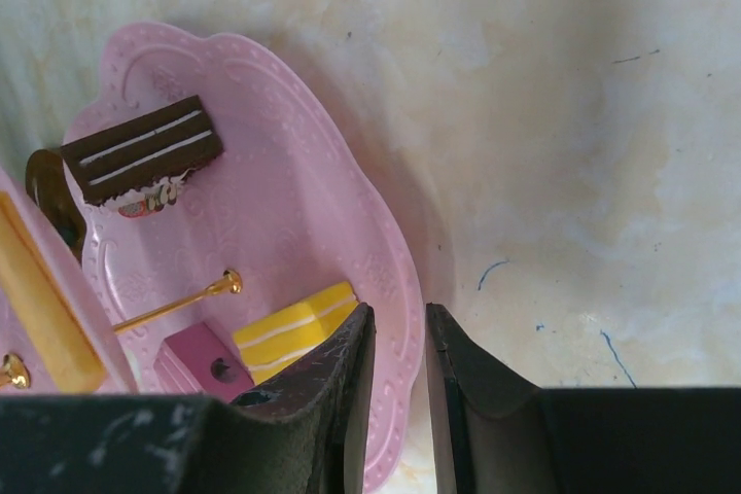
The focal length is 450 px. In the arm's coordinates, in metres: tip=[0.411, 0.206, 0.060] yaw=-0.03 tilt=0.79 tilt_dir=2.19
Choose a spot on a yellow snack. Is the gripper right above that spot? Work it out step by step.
Yellow snack: pixel (5, 244)
Spot straight below the gripper: (453, 278)
Gap right in the image ≈ -0.073 m
Gap up in the image ≈ 0.030 m
Image right, in the arm's axes = (cos(yaw), sin(yaw)) = (cos(-0.03), sin(-0.03)) = (1.000, -0.030)
Image up, in the arm's axes = (-sin(yaw), cos(yaw)) = (0.030, 1.000)
Move = gap right × image right + gap up × image up = -0.073 × (1.000, -0.030) + 0.030 × (0.030, 1.000) = (-0.072, 0.032) m
New position = tip + move = (0.411, 0.206) + (-0.072, 0.032) = (0.339, 0.238) m
Distance to move = √((-0.072)² + 0.032²) = 0.079 m
Lined up (within 0.02 m)? 0.079 ≥ 0.02, so no
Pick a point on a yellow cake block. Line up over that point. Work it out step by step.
Yellow cake block: pixel (284, 334)
Spot straight below the gripper: (453, 278)
Gap right in the image ≈ -0.066 m
Gap up in the image ≈ -0.029 m
Image right, in the arm's axes = (cos(yaw), sin(yaw)) = (cos(-0.03), sin(-0.03)) = (1.000, -0.030)
Image up, in the arm's axes = (-sin(yaw), cos(yaw)) = (0.030, 1.000)
Move = gap right × image right + gap up × image up = -0.066 × (1.000, -0.030) + (-0.029) × (0.030, 1.000) = (-0.067, -0.027) m
New position = tip + move = (0.411, 0.206) + (-0.067, -0.027) = (0.344, 0.179) m
Distance to move = √((-0.067)² + (-0.027)²) = 0.072 m
Lined up to begin with (within 0.02 m)? 0.072 ≥ 0.02, so no
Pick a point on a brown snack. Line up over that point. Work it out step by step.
Brown snack: pixel (161, 146)
Spot straight below the gripper: (453, 278)
Gap right in the image ≈ -0.144 m
Gap up in the image ≈ 0.050 m
Image right, in the arm's axes = (cos(yaw), sin(yaw)) = (cos(-0.03), sin(-0.03)) = (1.000, -0.030)
Image up, in the arm's axes = (-sin(yaw), cos(yaw)) = (0.030, 1.000)
Move = gap right × image right + gap up × image up = -0.144 × (1.000, -0.030) + 0.050 × (0.030, 1.000) = (-0.142, 0.054) m
New position = tip + move = (0.411, 0.206) + (-0.142, 0.054) = (0.269, 0.260) m
Distance to move = √((-0.142)² + 0.054²) = 0.152 m
Lined up to begin with (within 0.02 m)? 0.152 ≥ 0.02, so no
